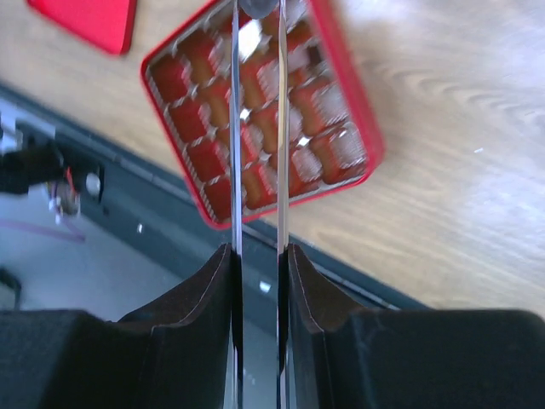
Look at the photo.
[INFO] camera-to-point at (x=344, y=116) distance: 30.0 cm
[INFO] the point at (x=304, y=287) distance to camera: 9.3 cm
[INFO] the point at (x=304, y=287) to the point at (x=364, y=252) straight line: 26.6 cm
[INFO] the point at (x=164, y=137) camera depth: 41.5 cm
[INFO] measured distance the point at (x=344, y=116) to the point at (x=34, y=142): 52.1 cm
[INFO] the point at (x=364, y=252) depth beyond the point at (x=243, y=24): 4.6 cm
